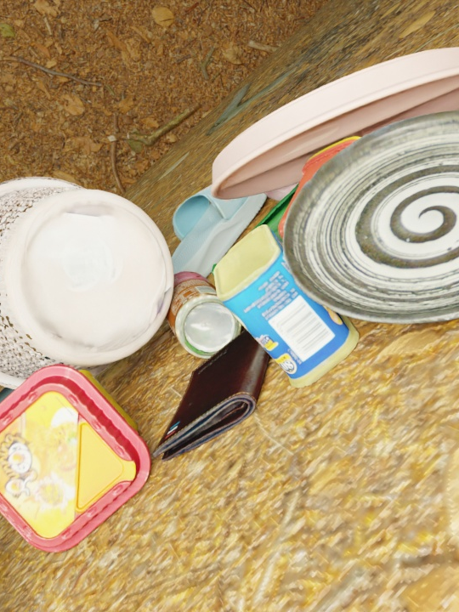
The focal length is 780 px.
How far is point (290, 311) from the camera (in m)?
0.512
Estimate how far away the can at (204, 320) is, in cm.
72.8
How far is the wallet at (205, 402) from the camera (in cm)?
59.9
